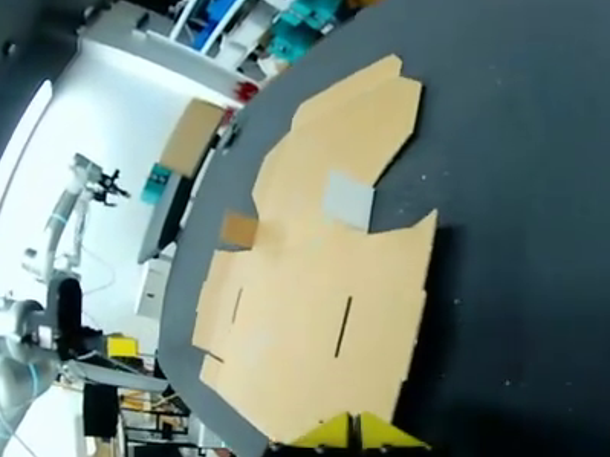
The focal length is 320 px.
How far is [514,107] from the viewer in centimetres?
16.6

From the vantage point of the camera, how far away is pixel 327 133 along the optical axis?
34.7cm

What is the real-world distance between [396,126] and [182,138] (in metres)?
1.327

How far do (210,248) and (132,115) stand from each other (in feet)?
10.715

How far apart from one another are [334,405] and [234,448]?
172 millimetres

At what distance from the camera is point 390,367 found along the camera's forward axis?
6.52 inches

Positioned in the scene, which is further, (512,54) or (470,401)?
(512,54)

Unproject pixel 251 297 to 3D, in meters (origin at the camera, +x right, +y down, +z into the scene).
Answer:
(-0.060, 0.074, 0.345)

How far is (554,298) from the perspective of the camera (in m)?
0.109

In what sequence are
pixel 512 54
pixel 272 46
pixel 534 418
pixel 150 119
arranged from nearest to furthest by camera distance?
pixel 534 418, pixel 512 54, pixel 272 46, pixel 150 119

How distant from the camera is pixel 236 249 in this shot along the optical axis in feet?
1.431

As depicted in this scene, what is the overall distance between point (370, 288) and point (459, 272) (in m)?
0.065

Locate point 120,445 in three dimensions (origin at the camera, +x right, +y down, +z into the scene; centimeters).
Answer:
(-111.9, 112.3, 127.9)

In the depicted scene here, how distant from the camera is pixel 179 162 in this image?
1353mm

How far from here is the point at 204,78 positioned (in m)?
3.247

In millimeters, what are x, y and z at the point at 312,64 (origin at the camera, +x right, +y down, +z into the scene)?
(3, -297, 525)

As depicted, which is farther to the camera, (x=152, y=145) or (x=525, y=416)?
(x=152, y=145)

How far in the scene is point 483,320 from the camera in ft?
0.442

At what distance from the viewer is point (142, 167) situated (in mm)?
3063

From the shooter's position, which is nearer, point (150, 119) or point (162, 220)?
point (162, 220)

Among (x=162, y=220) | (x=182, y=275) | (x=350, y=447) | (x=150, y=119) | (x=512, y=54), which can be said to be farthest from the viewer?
(x=150, y=119)

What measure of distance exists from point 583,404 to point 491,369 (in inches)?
1.96

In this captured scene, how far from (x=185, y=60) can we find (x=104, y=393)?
3299mm
